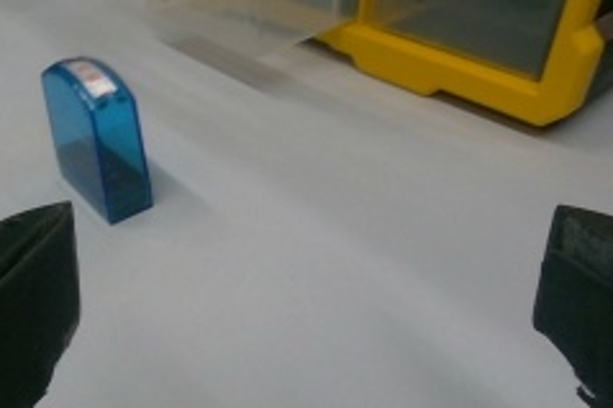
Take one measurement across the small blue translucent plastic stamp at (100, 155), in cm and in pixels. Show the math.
Actual span ≈ 6.9 cm
Edges: (81, 57), (114, 223)
Span in the image = √((114 - 81)² + (223 - 57)²) = 169 px
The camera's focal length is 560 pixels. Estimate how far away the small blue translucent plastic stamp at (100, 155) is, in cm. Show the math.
Depth = focal length × actual span / span in the image = 560 × 6.9 / 169 = 22.9 cm
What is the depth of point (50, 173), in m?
0.266
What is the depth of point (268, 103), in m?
0.322
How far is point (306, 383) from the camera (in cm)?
17.3
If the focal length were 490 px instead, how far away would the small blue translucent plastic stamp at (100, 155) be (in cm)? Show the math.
Depth = focal length × actual span / span in the image = 490 × 6.9 / 169 = 20.0 cm
